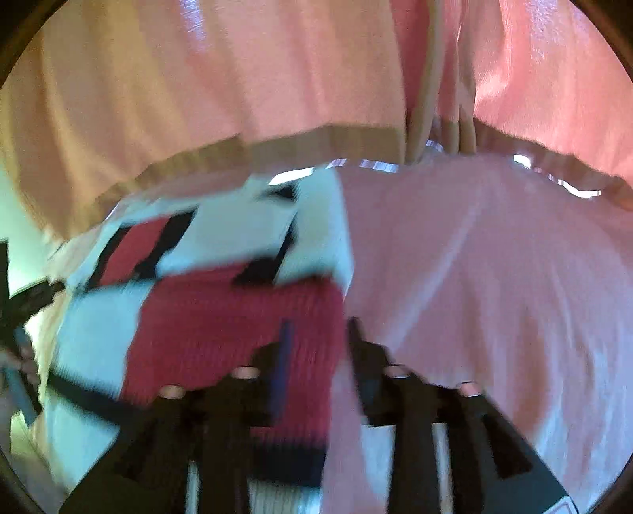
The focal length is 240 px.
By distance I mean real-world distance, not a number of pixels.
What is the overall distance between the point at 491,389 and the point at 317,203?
0.26 m

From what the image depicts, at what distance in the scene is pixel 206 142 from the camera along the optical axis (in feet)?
1.27

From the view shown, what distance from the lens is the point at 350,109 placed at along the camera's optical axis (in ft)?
1.01

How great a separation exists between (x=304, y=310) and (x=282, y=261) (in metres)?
0.06

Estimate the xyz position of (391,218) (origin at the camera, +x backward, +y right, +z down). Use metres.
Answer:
(-0.287, 0.091, -0.055)

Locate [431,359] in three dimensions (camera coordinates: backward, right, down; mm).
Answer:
(-172, 92, 77)

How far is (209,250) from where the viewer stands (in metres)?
0.27

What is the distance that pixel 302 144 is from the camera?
35.8 cm

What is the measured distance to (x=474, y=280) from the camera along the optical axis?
0.694 ft

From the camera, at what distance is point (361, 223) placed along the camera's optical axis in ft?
0.95

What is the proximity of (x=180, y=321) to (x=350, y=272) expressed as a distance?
0.579 ft

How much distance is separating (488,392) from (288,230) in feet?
0.81

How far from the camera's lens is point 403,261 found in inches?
9.53

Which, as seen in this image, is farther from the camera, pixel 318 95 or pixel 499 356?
pixel 318 95

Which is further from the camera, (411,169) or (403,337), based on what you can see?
(411,169)

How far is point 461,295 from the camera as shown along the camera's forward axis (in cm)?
20.4

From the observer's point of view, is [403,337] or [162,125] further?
[162,125]

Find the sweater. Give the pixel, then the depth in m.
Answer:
(221,315), 0.210 m
